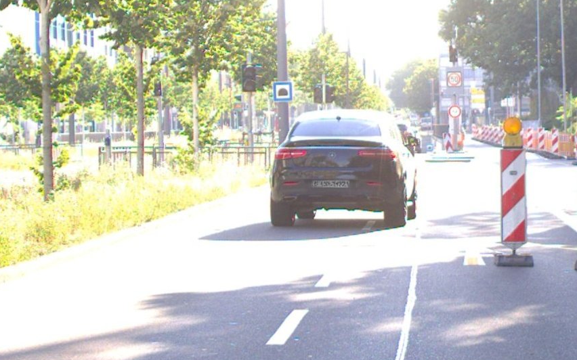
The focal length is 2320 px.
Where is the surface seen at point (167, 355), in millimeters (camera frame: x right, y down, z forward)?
(-806, 1162, 15538)

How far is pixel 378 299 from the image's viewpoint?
20466 millimetres

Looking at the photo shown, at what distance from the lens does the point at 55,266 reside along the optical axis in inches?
948

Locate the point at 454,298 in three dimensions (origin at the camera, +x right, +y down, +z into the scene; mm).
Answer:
(1475, 1053, 20616)

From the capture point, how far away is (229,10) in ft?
175

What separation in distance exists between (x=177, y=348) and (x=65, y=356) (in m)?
0.89

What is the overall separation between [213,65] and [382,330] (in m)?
36.2

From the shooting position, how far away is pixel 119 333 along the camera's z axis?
56.7 feet

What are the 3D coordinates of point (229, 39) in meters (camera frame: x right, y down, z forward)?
(-1.35, -3.21, 53.47)

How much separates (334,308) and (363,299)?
89 cm

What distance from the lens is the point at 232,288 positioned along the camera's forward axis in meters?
22.2

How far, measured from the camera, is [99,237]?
1169 inches

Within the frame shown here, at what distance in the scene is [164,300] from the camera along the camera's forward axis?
20315 mm

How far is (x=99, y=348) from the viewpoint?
16.1 m

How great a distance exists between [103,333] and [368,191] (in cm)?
1591

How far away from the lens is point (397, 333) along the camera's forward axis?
17252mm
